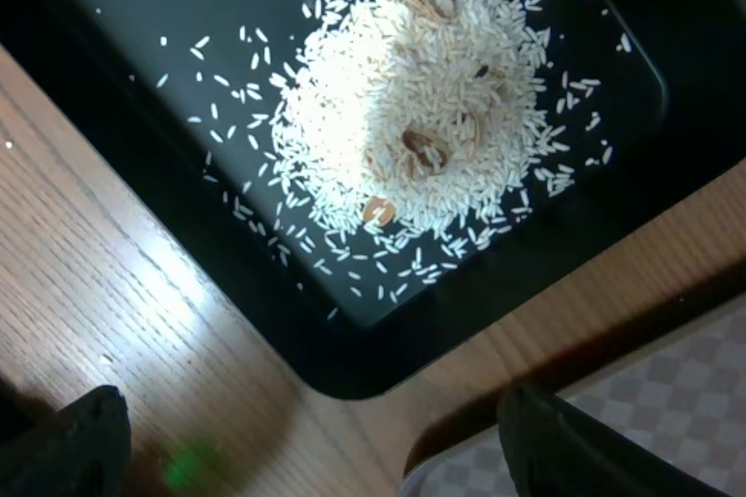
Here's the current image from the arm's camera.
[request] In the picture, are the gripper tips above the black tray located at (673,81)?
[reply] No.
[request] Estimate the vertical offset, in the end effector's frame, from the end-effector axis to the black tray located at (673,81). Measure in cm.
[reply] Up 4.3 cm.
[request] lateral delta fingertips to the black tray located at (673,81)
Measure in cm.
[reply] Right 13.5 cm.
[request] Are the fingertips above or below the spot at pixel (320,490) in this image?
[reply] Above.
